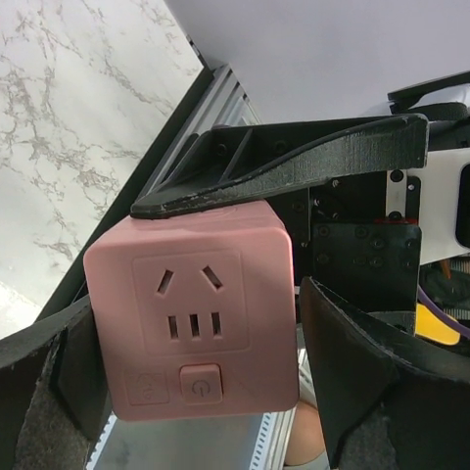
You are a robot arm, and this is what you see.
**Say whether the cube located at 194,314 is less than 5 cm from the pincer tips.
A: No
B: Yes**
B: Yes

